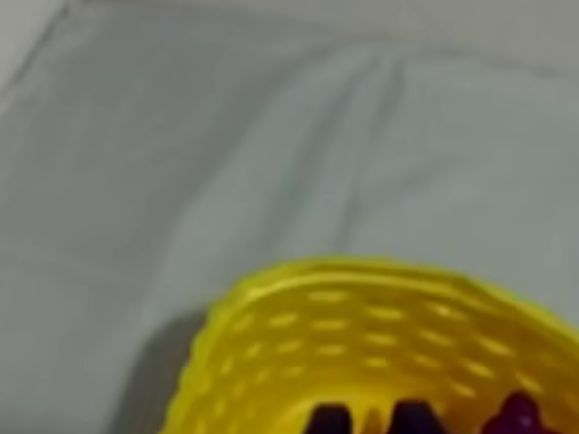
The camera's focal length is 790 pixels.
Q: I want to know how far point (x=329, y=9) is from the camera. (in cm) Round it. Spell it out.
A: fifty-five centimetres
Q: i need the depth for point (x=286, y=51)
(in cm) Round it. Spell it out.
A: fifty-six centimetres
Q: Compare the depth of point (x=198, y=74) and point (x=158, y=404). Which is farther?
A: point (x=198, y=74)
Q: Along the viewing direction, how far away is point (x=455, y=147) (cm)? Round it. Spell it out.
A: fifty-one centimetres
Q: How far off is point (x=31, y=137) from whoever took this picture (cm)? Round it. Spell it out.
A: fifty-two centimetres
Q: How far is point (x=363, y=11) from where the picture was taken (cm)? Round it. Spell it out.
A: fifty-five centimetres
